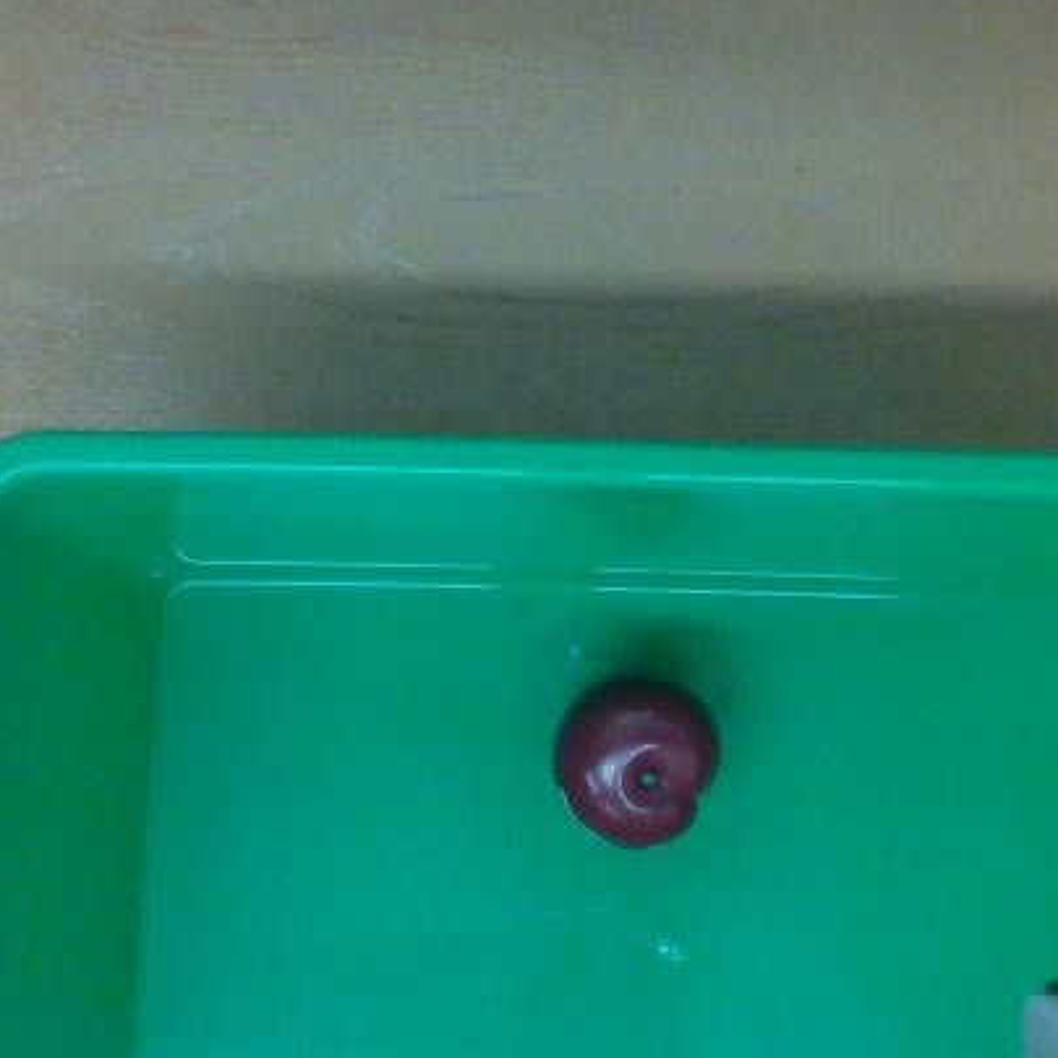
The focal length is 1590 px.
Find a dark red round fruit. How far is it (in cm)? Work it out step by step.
Location: (638, 751)
Edge pixels: (598, 833), (667, 686)
Apparent size = sqrt((667 - 598)^2 + (833 - 686)^2) = 162 px
Real size ≈ 4.9 cm
Depth = focal length * real size / apparent size = 1590 * 4.9 / 162 = 48.1 cm
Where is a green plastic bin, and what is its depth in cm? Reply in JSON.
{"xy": [254, 680], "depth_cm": 53.0}
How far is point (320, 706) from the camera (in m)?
0.53
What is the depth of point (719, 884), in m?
0.52
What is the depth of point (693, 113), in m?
0.56
